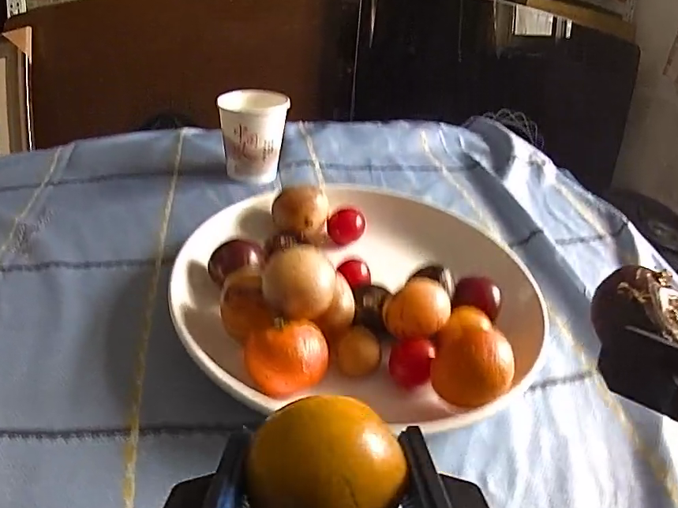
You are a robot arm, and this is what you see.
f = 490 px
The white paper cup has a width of 59 mm.
